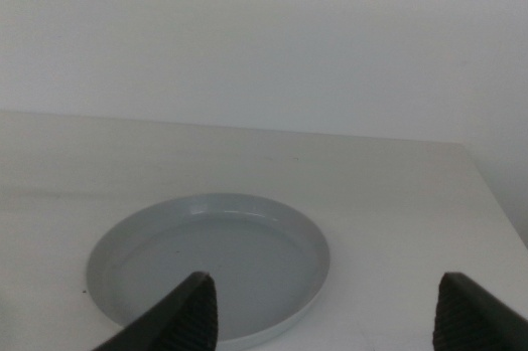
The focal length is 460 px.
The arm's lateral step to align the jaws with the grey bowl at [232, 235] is 0.076 m left.
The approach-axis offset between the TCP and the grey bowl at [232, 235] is 0.278 m.
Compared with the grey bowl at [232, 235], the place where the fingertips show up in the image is lower.
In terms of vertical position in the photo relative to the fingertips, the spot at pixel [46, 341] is further down.
